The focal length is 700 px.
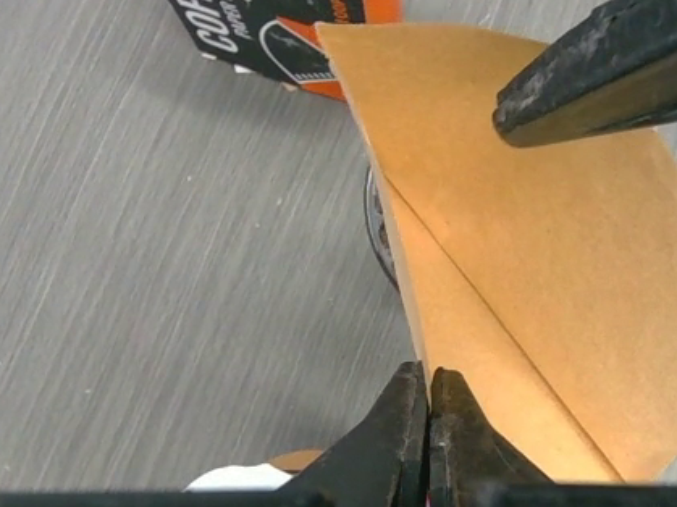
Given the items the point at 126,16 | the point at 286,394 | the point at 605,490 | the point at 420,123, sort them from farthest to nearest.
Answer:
the point at 126,16 → the point at 286,394 → the point at 420,123 → the point at 605,490

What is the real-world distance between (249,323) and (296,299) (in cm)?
3.5

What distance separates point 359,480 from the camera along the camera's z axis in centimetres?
8.2

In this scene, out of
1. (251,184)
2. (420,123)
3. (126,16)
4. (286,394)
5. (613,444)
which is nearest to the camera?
(420,123)

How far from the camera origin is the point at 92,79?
0.52m

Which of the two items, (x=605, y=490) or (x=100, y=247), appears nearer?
(x=605, y=490)

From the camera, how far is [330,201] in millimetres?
480

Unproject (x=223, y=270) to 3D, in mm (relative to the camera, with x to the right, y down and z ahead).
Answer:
(-74, 12, 481)

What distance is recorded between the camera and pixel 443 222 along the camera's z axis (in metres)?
0.13

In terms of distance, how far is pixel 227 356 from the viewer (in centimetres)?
46.9

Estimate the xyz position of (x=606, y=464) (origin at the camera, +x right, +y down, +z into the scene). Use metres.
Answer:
(0.061, 0.048, 0.150)

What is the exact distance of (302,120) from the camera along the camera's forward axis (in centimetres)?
49.4

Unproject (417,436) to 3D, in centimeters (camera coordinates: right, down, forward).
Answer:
(1.1, 2.6, 9.8)

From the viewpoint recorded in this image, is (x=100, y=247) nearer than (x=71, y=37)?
Yes

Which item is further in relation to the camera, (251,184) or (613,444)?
(251,184)

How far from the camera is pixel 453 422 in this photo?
0.336ft

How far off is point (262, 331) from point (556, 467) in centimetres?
33.5

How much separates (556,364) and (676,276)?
3.1 centimetres

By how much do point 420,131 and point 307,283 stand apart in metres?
0.35

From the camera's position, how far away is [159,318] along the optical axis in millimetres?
481

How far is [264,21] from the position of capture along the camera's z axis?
1.382 feet

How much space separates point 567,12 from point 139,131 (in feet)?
1.02
